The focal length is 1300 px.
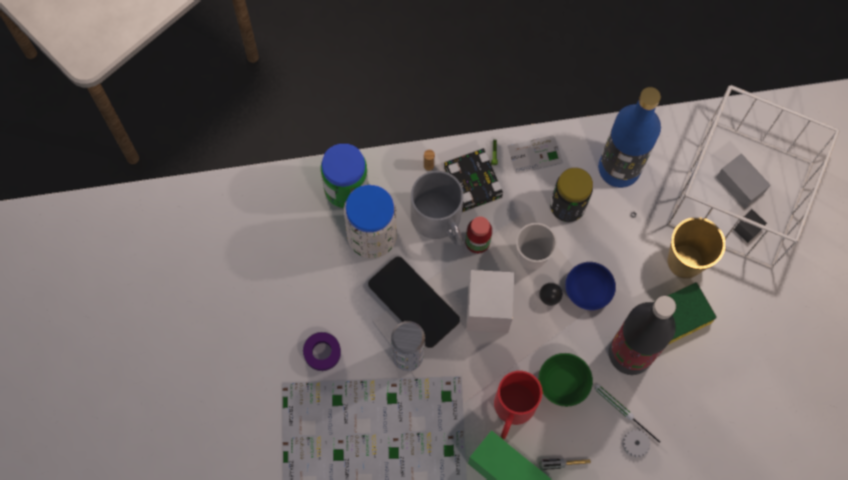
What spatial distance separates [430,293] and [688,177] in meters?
0.50

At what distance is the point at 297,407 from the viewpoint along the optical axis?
213.0 cm

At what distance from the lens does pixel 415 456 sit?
2.11m

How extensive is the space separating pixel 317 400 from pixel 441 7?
4.487 ft

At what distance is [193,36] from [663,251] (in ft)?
4.74

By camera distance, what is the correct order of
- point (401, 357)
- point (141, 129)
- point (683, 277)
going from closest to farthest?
1. point (401, 357)
2. point (683, 277)
3. point (141, 129)

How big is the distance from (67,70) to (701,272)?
1.33m

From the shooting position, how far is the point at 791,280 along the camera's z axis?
2.21m

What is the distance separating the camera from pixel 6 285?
219.0cm

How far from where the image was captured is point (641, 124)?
6.706ft

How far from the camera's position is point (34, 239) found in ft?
7.27

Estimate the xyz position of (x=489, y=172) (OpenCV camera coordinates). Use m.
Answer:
(0.113, -0.116, 2.234)

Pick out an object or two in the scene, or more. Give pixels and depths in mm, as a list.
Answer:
- mug (437, 206): 2240 mm
- jar (370, 221): 2077 mm

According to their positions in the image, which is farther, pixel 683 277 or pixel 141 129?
pixel 141 129

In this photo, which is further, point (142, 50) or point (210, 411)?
point (142, 50)

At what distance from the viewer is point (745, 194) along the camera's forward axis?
2212 mm

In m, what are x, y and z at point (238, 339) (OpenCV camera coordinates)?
(-0.310, 0.166, 2.166)

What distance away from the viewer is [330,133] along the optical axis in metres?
3.08
